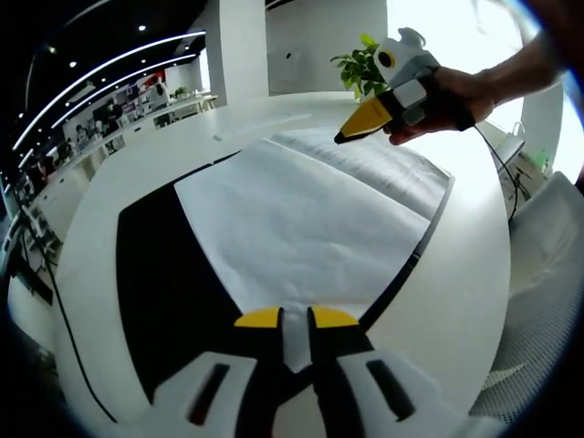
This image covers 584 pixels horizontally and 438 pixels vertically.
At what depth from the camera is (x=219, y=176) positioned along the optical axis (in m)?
0.257

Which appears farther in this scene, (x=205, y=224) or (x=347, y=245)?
(x=205, y=224)

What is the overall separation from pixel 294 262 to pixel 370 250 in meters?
0.064

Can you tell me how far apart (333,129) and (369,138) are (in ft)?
0.284

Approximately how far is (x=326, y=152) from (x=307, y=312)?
0.233 meters

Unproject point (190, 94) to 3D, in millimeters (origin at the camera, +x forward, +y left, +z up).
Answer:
(3271, 2397, 2876)

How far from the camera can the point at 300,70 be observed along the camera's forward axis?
2444mm

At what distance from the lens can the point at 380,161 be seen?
0.863 feet

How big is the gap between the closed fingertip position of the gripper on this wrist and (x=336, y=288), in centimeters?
3.2

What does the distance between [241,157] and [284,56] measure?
11.199 ft

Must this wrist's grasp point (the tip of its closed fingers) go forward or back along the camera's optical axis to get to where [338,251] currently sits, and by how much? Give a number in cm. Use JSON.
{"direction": "forward", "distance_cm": 3.9}

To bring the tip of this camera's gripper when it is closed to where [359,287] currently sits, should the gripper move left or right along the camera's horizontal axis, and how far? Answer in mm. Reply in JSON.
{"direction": "right", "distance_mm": 44}

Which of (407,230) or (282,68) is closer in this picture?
(407,230)

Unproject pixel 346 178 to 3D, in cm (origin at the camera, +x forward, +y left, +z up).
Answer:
(22.7, -6.4, 5.0)

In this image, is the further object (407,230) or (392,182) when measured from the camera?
(392,182)

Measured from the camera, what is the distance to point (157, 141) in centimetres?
49.3

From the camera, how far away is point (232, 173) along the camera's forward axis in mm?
259

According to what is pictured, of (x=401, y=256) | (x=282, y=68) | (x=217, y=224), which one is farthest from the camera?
(x=282, y=68)

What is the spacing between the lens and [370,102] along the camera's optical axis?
0.140 m

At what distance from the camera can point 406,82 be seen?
123 mm

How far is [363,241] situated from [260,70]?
309.9cm

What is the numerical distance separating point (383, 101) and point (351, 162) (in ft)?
0.398

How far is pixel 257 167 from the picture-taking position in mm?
264

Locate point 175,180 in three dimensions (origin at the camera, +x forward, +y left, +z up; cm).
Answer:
(26.8, 19.4, 6.4)

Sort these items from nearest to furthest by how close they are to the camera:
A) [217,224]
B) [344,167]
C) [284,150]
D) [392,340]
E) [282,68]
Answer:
1. [392,340]
2. [217,224]
3. [344,167]
4. [284,150]
5. [282,68]

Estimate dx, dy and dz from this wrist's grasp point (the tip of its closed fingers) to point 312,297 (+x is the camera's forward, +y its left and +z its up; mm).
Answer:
(11, -9, 3)

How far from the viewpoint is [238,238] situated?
171 mm
